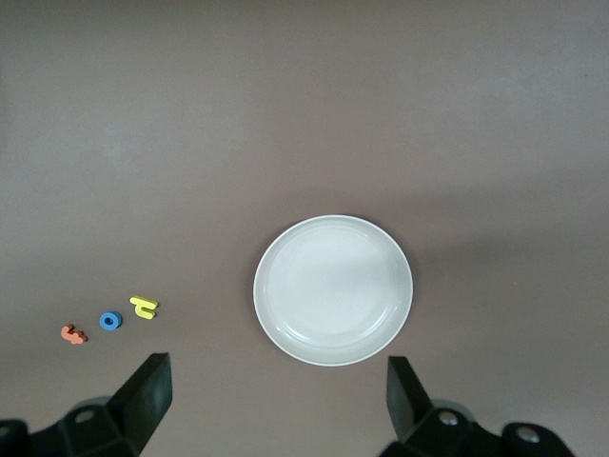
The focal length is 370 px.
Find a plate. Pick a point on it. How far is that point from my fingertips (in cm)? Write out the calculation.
Where the fingertips would meet: pixel (282, 364), depth ≈ 16.4 cm
Plate: pixel (333, 281), depth ≈ 47.4 cm
Ahead = object depth − fingertip depth = 47.4 − 16.4 = 31.0 cm
Right of the fingertips ≈ 4.5 cm
Down from the fingertips ≈ 0.6 cm
Straight-line distance = √(ahead² + right² + down²) = √(31.0² + 4.5² + 0.6²) = 31.3 cm
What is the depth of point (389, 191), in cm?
45.7
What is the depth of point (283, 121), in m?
0.440
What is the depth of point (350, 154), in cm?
44.8
